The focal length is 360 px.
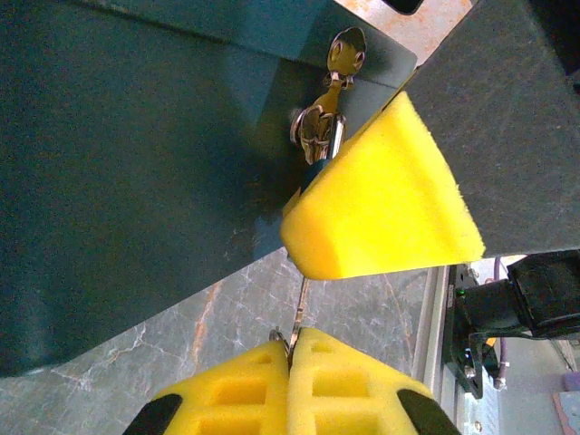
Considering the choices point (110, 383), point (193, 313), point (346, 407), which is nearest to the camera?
point (346, 407)

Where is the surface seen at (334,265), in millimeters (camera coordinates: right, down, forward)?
(11, 10, 80)

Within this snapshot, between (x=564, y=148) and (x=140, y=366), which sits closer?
(x=564, y=148)

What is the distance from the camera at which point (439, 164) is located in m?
0.062

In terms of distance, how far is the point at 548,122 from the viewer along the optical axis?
61 millimetres

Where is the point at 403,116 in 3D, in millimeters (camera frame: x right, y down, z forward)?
(21, -18, 63)

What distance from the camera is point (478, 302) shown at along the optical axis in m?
0.417

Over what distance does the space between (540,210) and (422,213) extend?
1.9cm

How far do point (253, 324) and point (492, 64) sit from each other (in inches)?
7.18

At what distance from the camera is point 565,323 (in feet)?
1.143

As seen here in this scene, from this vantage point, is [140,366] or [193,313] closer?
[140,366]

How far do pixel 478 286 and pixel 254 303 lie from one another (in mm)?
335

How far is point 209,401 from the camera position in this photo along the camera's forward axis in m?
0.065

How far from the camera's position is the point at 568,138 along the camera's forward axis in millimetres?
61

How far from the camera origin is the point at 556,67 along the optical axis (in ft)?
0.200

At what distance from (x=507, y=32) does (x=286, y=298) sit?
0.661 ft

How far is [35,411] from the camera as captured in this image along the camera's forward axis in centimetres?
12.5
